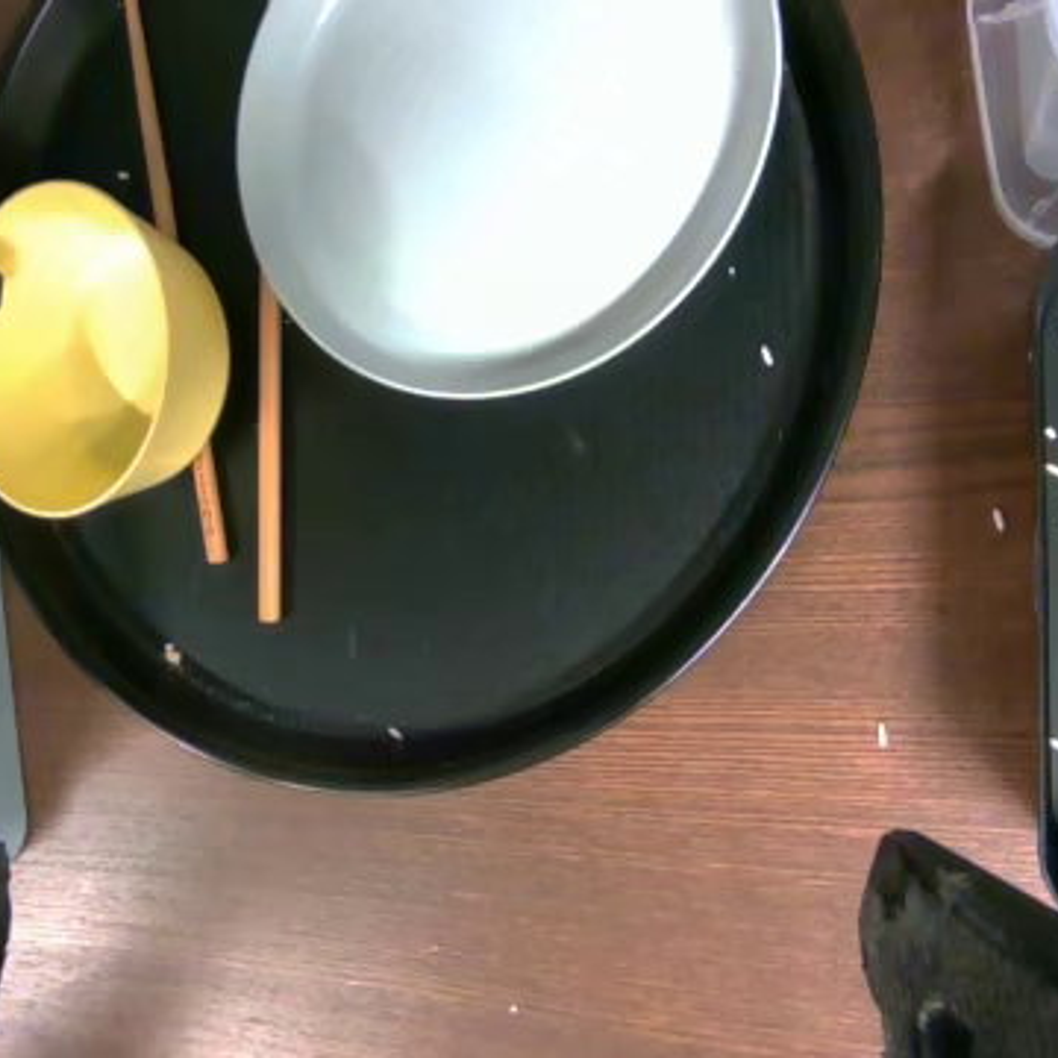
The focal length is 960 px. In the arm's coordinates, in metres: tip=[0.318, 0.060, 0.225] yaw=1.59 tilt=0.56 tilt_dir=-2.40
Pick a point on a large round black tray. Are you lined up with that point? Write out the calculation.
Large round black tray: pixel (539, 539)
Going straight down, the gripper lands at: (700, 634)
Error right in the picture ~ -0.056 m
Error up in the picture ~ 0.028 m
Picture right, in the arm's axes = (cos(yaw), sin(yaw)) = (cos(1.59), sin(1.59)) = (-0.019, 1.000)
Picture up, in the arm's axes = (-sin(yaw), cos(yaw)) = (-1.000, -0.019)
Move = error right * picture right + error up * picture up = -0.056 * (-0.019, 1.000) + 0.028 * (-1.000, -0.019) = (-0.027, -0.057) m
New position = tip + move = (0.318, 0.060) + (-0.027, -0.057) = (0.291, 0.003) m
Length of the move = sqrt((-0.027)**2 + (-0.057)**2) = 0.063 m
Lined up (within 0.02 m)? 0.063 >= 0.02, so no
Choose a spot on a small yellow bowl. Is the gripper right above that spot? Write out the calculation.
Small yellow bowl: pixel (89, 371)
Going straight down, the gripper lands at: (700, 634)
Error right in the picture ~ -0.247 m
Error up in the picture ~ 0.094 m
Picture right, in the arm's axes = (cos(yaw), sin(yaw)) = (cos(1.59), sin(1.59)) = (-0.019, 1.000)
Picture up, in the arm's axes = (-sin(yaw), cos(yaw)) = (-1.000, -0.019)
Move = error right * picture right + error up * picture up = -0.247 * (-0.019, 1.000) + 0.094 * (-1.000, -0.019) = (-0.089, -0.249) m
New position = tip + move = (0.318, 0.060) + (-0.089, -0.249) = (0.229, -0.189) m
Length of the move = sqrt((-0.089)**2 + (-0.249)**2) = 0.264 m
Lined up (within 0.02 m)? 0.264 >= 0.02, so no
